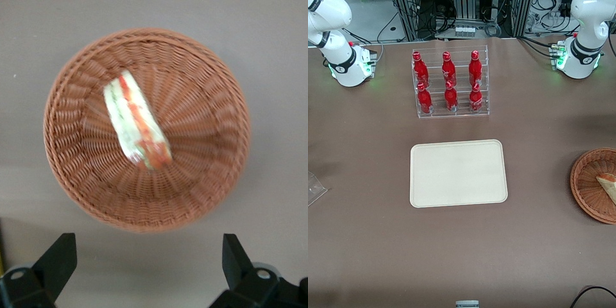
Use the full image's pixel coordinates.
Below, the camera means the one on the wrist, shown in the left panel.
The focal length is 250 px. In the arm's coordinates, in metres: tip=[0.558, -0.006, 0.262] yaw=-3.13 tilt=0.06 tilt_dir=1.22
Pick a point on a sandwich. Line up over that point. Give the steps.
Sandwich: pixel (137, 122)
Where the gripper would land: (165, 153)
Offset right in the picture ~ -0.027 m
Offset up in the picture ~ 0.062 m
Picture right, in the arm's axes = (cos(yaw), sin(yaw)) = (cos(-3.13), sin(-3.13)) = (-1.000, -0.012)
Picture up, in the arm's axes = (-sin(yaw), cos(yaw)) = (0.012, -1.000)
Move = offset right * picture right + offset up * picture up = -0.027 * (-1.000, -0.012) + 0.062 * (0.012, -1.000) = (0.028, -0.062) m
New position = tip + move = (0.558, -0.006) + (0.028, -0.062) = (0.586, -0.068) m
Length of the move = sqrt(0.028**2 + (-0.062)**2) = 0.068 m
Lined up before moving (within 0.02 m)? 0.068 >= 0.02, so no
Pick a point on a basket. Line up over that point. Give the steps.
Basket: pixel (216, 160)
Where the gripper would land: (165, 153)
Offset right in the picture ~ 0.083 m
Offset up in the picture ~ -0.008 m
Picture right, in the arm's axes = (cos(yaw), sin(yaw)) = (cos(-3.13), sin(-3.13)) = (-1.000, -0.012)
Picture up, in the arm's axes = (-sin(yaw), cos(yaw)) = (0.012, -1.000)
Move = offset right * picture right + offset up * picture up = 0.083 * (-1.000, -0.012) + (-0.008) * (0.012, -1.000) = (-0.083, 0.007) m
New position = tip + move = (0.558, -0.006) + (-0.083, 0.007) = (0.475, 0.001) m
Length of the move = sqrt((-0.083)**2 + 0.007**2) = 0.083 m
Lined up before moving (within 0.02 m)? 0.083 >= 0.02, so no
